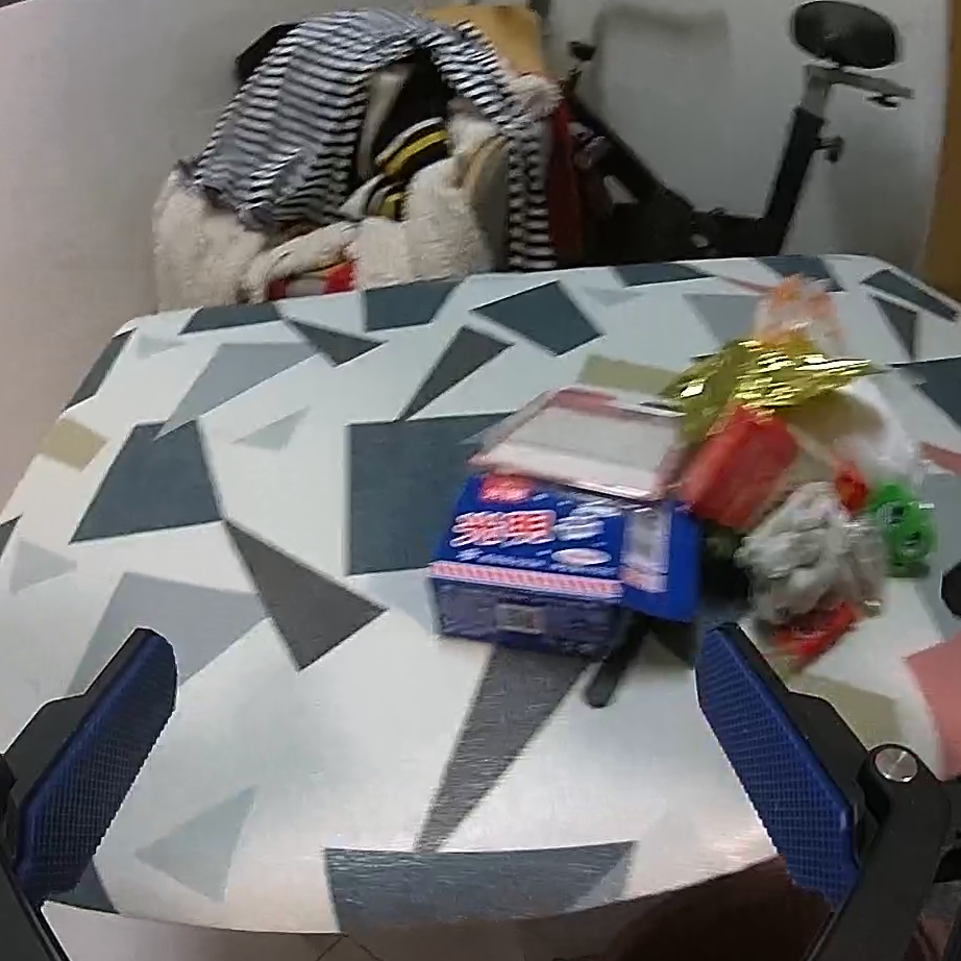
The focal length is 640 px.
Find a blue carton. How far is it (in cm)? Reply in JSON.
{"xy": [536, 564], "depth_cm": 27.4}
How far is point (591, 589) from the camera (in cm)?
25.6
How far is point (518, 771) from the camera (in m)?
0.234
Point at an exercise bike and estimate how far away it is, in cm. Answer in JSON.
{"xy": [634, 216], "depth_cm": 114.2}
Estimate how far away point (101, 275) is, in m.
0.984
